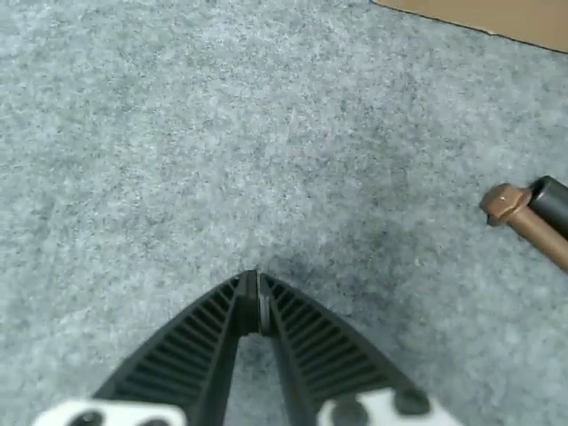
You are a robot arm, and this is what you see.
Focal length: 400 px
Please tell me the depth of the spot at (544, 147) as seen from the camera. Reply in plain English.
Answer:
In this image, the depth of the spot at (544, 147) is roughly 180 mm.
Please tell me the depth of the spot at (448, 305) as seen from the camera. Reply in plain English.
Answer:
In this image, the depth of the spot at (448, 305) is roughly 156 mm.
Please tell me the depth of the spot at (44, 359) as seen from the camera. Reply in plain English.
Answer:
In this image, the depth of the spot at (44, 359) is roughly 137 mm.
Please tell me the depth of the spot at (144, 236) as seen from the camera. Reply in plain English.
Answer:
In this image, the depth of the spot at (144, 236) is roughly 152 mm.
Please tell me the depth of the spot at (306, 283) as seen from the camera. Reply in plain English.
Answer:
In this image, the depth of the spot at (306, 283) is roughly 153 mm.
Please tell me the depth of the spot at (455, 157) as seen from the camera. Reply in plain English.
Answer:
In this image, the depth of the spot at (455, 157) is roughly 174 mm.
